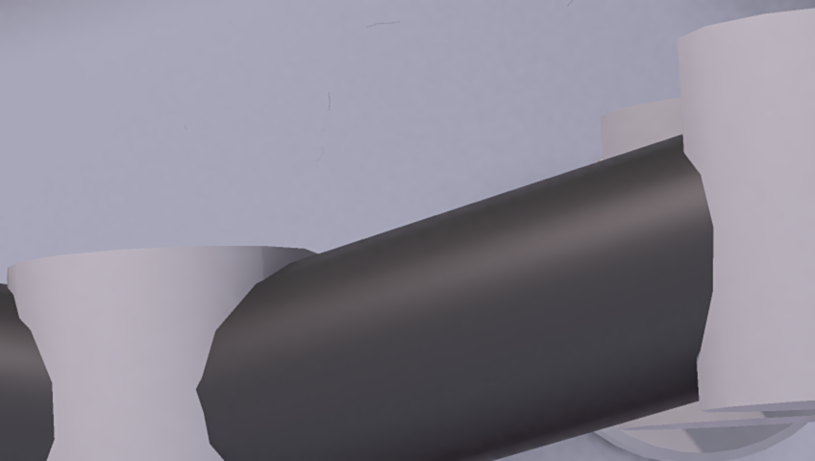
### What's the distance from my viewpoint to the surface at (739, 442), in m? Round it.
I'd estimate 1.3 meters.

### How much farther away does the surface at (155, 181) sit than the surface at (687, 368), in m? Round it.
0.4 meters farther.

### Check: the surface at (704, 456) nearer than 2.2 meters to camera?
Yes.

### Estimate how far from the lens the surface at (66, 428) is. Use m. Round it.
I'd estimate 1.0 meters.

